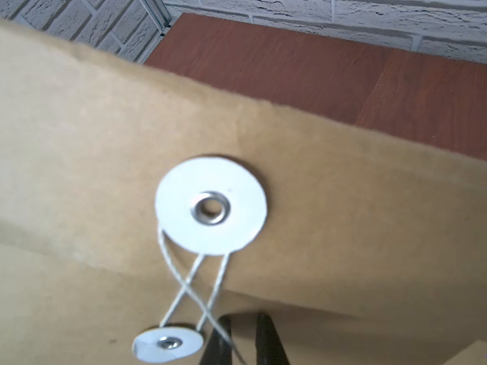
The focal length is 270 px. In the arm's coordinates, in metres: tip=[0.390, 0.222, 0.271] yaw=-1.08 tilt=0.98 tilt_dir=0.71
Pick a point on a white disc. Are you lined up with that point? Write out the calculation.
White disc: at (199, 176)
Spot straight below the gripper: (248, 333)
Gap right in the image ≈ 0.007 m, ignoring height (the point only appears left of the landing spot because of the viewpoint)
Gap up in the image ≈ 0.028 m
Image right, in the arm's axes = (cos(yaw), sin(yaw)) = (cos(-1.08), sin(-1.08)) = (0.471, -0.882)
Image up, in the arm's axes = (-sin(yaw), cos(yaw)) = (0.882, 0.471)
Move = gap right × image right + gap up × image up = 0.007 × (0.471, -0.882) + 0.028 × (0.882, 0.471) = (0.028, 0.007) m
New position = tip + move = (0.390, 0.222) + (0.028, 0.007) = (0.418, 0.229) m
Distance to move = √(0.028² + 0.007²) = 0.029 m
Lined up (within 0.02 m)? 0.029 ≥ 0.02, so no
